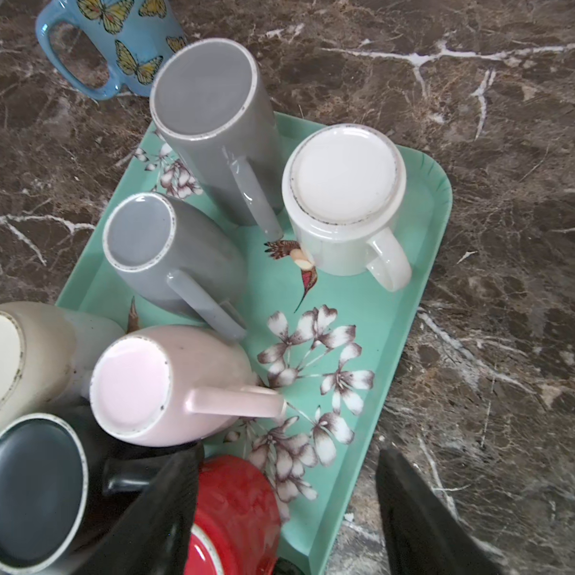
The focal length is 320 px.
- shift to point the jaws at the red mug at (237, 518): Left: 3.0 centimeters and down: 11.5 centimeters.
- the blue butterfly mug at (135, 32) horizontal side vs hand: Left.
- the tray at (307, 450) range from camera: 25.2 centimeters.
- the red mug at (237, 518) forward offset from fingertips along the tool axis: 5.2 centimeters.
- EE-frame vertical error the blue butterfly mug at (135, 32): Up: 15.1 centimeters.
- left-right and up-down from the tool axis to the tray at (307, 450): Right: 1.6 centimeters and down: 13.2 centimeters.
